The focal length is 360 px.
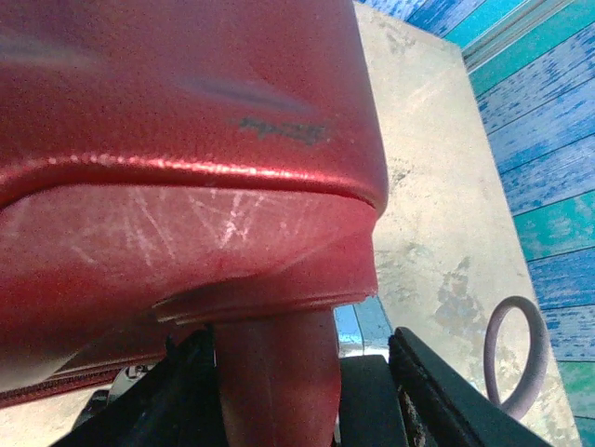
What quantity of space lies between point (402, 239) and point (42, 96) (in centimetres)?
40.5

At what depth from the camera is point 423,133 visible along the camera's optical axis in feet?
1.68

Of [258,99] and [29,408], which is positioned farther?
[29,408]

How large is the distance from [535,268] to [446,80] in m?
0.35

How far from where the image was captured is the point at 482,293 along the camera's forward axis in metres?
0.48

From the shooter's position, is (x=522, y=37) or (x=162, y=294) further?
(x=522, y=37)

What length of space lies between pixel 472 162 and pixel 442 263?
0.20 meters

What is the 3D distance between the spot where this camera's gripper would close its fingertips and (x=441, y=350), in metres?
0.36

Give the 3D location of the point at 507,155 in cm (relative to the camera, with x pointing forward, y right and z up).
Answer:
(64.7, 37.4, 12.4)

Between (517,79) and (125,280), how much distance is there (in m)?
0.76

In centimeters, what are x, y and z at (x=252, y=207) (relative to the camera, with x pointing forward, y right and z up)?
(6.8, -0.9, 0.3)

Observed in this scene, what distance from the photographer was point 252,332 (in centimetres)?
8.0

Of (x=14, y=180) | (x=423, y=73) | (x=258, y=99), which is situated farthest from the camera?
(x=423, y=73)

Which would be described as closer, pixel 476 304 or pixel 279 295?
pixel 279 295

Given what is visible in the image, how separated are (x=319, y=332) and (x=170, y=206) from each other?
0.04m

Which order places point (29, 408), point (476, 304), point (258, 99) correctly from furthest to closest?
point (476, 304) > point (29, 408) > point (258, 99)

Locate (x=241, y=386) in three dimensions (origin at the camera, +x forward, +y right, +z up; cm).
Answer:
(8.1, -1.3, -3.6)

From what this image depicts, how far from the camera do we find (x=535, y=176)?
60.4 centimetres

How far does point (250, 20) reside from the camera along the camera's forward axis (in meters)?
0.08

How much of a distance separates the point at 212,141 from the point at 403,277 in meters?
0.38

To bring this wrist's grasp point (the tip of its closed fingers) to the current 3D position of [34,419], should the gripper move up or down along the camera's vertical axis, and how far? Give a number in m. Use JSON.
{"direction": "down", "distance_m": 0.082}

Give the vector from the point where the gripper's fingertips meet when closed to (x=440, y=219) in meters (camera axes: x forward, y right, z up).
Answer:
(0.379, 0.184, 0.039)

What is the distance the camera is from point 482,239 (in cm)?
51.3

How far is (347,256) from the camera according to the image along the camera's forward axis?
0.271ft

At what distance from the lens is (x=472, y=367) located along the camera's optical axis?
424 mm

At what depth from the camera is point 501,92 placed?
65.7 cm

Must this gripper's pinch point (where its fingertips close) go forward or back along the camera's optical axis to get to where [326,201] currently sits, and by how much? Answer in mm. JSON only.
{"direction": "back", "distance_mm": 20}
